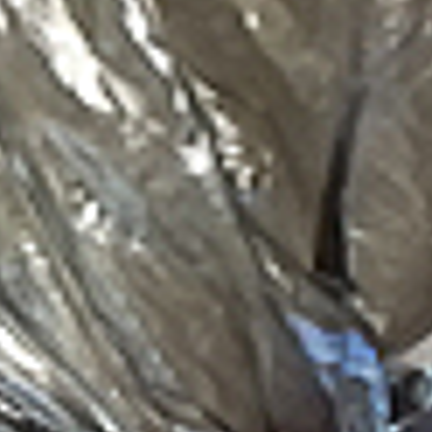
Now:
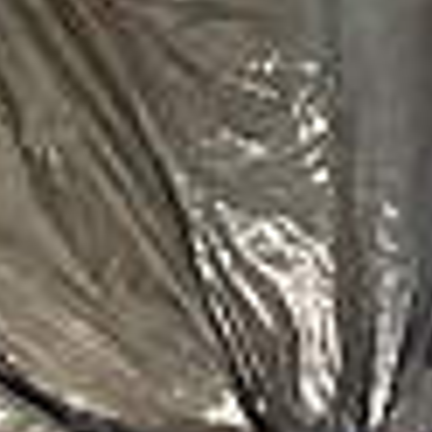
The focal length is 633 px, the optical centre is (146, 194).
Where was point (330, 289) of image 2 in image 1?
out of view
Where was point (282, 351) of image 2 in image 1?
out of view
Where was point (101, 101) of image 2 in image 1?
out of view
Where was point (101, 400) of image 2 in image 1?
out of view
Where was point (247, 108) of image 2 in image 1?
out of view
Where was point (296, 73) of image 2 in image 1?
out of view
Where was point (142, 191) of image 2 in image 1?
out of view
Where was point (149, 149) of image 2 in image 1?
out of view
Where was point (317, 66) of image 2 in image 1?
out of view
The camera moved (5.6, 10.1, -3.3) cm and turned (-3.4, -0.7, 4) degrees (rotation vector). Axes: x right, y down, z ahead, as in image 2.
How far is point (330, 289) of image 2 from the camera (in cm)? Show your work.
Match in image 1: out of view, so can't triangulate
Depth ~ 12.3 cm
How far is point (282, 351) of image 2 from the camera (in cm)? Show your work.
Match in image 1: out of view, so can't triangulate
Depth ~ 12.3 cm
